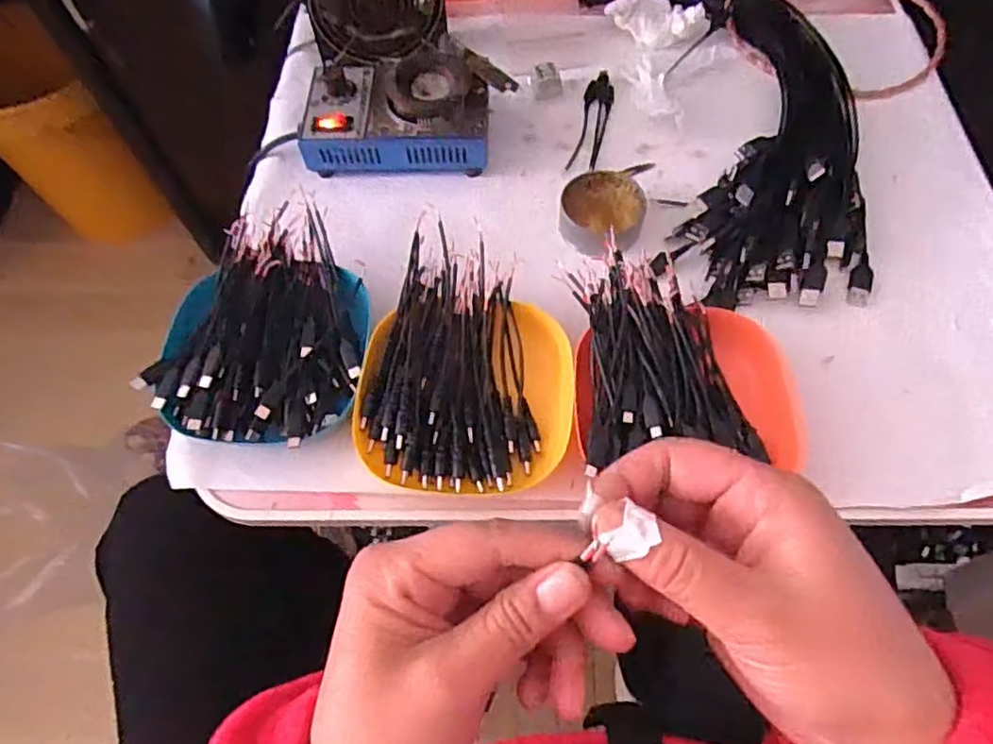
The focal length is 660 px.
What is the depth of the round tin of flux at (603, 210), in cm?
51.6
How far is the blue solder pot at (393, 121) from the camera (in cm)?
55.3
